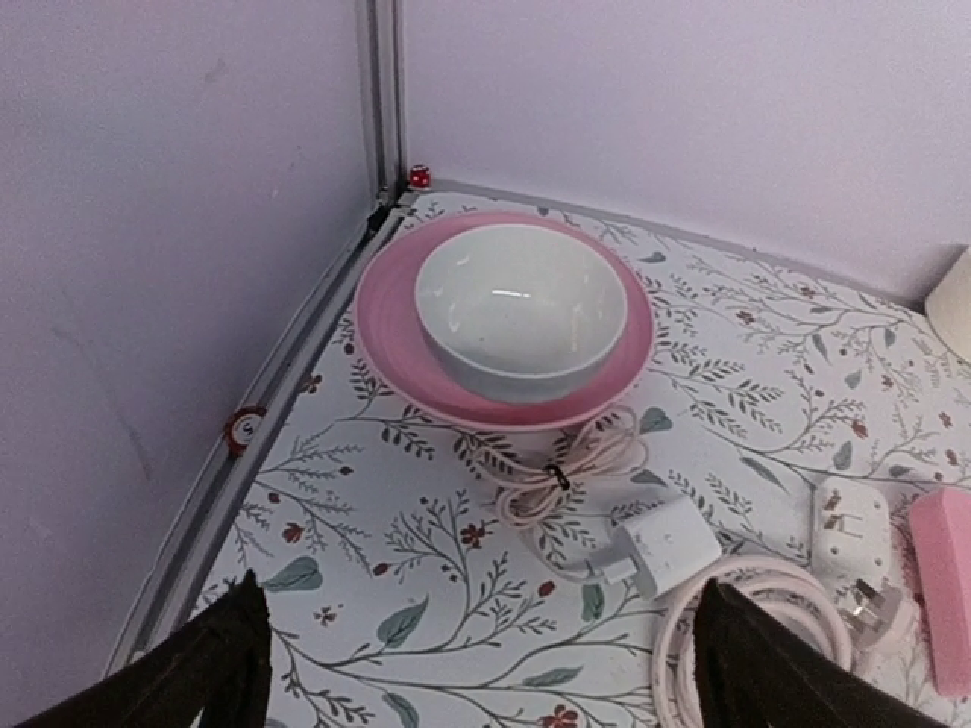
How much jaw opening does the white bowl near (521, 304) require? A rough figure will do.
It's about 4 inches across.
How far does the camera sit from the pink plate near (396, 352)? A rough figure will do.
Estimated at 12 inches.
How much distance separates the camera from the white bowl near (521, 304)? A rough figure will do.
Depth: 13 inches.
